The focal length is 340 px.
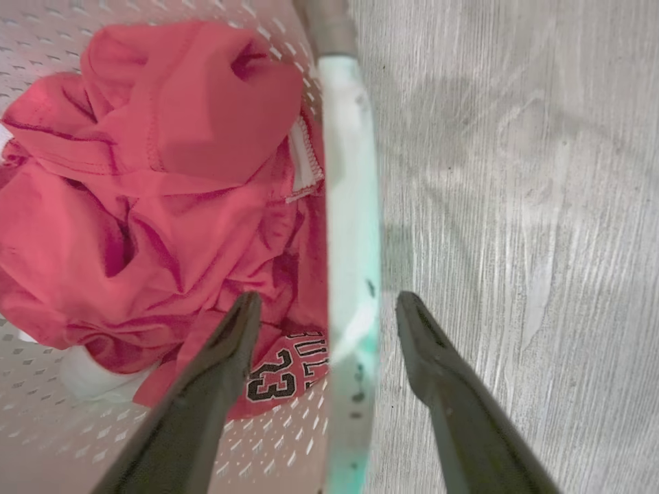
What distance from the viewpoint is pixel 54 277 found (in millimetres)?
183

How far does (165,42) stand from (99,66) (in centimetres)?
4.0

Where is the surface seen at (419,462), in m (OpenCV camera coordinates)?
(0.065, 0.156, 0.243)

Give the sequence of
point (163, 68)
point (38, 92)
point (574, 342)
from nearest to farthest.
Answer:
point (163, 68)
point (38, 92)
point (574, 342)

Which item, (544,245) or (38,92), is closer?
(38,92)

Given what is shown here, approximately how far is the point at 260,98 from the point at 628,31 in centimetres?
20.4

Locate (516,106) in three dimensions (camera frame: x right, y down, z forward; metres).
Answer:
(0.108, -0.082, 0.195)

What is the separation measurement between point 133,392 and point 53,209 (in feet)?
0.384

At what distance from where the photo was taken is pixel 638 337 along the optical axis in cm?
20.6

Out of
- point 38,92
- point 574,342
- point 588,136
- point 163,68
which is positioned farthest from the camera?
point 574,342

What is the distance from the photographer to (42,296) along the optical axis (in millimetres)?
189

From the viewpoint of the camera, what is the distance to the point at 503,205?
20.6 centimetres

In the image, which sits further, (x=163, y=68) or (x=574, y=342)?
(x=574, y=342)

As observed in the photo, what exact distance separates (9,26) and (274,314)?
181 mm

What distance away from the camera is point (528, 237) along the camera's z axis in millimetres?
207

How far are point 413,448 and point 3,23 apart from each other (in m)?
0.329

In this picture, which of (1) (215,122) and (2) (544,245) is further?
(2) (544,245)

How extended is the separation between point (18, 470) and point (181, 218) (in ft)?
0.509

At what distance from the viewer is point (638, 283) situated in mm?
200

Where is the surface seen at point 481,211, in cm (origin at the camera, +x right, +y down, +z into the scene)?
(9.3, -2.2, 20.9)

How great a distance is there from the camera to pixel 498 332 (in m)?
0.221

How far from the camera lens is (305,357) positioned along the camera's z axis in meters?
0.193

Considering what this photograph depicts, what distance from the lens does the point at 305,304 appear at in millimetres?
194
